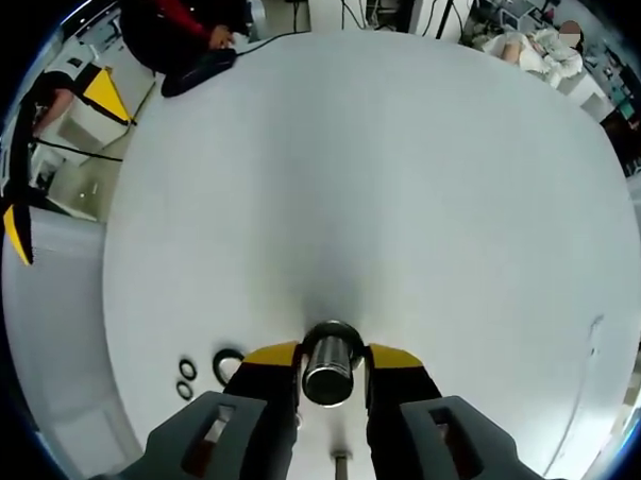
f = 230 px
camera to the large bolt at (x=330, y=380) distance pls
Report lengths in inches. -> Its depth is about 3 inches.
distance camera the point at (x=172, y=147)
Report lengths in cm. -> About 19 centimetres.
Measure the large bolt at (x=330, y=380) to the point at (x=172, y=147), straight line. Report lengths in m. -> Somewhere around 0.25 metres.
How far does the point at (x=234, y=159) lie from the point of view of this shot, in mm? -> 174 millimetres, roughly.
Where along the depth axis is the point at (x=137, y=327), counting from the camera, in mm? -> The camera is 148 millimetres from the point at (x=137, y=327).
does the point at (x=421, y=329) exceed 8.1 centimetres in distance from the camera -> yes
